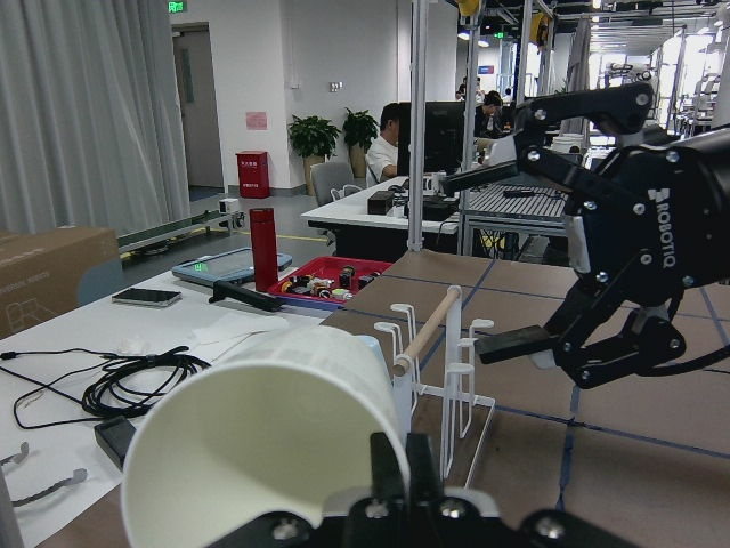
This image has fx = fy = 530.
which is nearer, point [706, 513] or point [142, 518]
point [142, 518]

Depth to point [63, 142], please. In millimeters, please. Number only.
3610

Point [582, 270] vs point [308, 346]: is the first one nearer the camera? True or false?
false

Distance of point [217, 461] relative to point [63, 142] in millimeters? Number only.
4101

